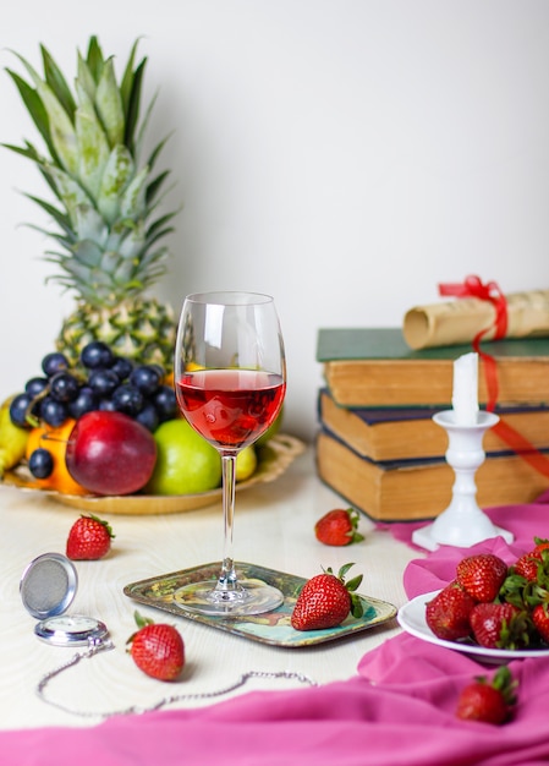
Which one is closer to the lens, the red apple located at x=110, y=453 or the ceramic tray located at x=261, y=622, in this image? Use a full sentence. When the red apple located at x=110, y=453 and the ceramic tray located at x=261, y=622 are compared by distance to the camera, the closer is the ceramic tray.
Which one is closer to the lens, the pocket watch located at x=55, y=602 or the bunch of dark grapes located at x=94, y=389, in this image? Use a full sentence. When the pocket watch located at x=55, y=602 and the bunch of dark grapes located at x=94, y=389 are compared by distance to the camera, the closer is the pocket watch.
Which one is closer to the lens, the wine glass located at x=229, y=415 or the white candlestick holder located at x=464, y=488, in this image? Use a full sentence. When the wine glass located at x=229, y=415 and the white candlestick holder located at x=464, y=488 are compared by distance to the camera, the closer is the wine glass.
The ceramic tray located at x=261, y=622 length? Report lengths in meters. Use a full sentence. Based on the photo, the length of the ceramic tray located at x=261, y=622 is estimated at 0.173m.
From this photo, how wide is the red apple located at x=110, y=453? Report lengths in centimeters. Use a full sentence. The red apple located at x=110, y=453 has a width of 7.0cm.
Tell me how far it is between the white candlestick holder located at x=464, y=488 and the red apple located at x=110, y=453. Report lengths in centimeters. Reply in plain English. Straight-line distance, the white candlestick holder located at x=464, y=488 to the red apple located at x=110, y=453: 27.4cm.
